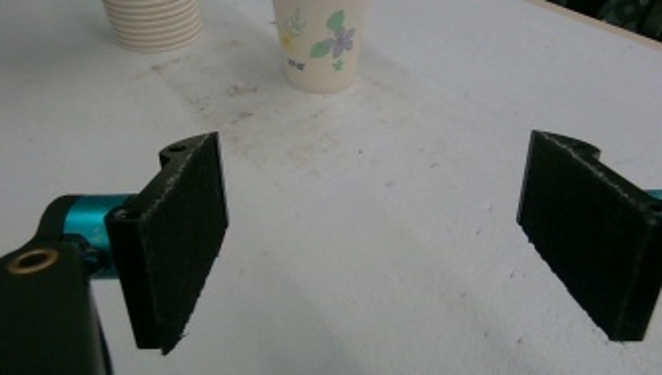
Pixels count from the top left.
Input: How far does point (178, 50) lie from the point of view of this shot?
Output: 14 inches.
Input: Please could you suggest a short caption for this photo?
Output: Open gripper facing paper cups
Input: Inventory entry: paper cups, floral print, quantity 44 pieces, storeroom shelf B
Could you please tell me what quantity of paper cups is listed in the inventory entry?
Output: The entry lists 44 pieces.
Input: Find the distance between point (130, 168) and the camera.
Output: 10 inches.
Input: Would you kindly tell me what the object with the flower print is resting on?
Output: The white surface
Input: I'm wondering how far point (351, 130) is from point (178, 50).
Output: 7 inches.
Input: closer to camera: the point located at (385, 222) or the point located at (320, 14)?
Output: The point located at (385, 222).
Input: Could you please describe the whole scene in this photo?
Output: Two black gripper jaws with teal parts reach in from the left and right over a white, somewhat marked surface. Beyond them stands a pale paper cup with a floral print, and to its left is the ribbed lower part of what looks like a stack of cups. A dark area is visible past the edge of the surface at the top right.
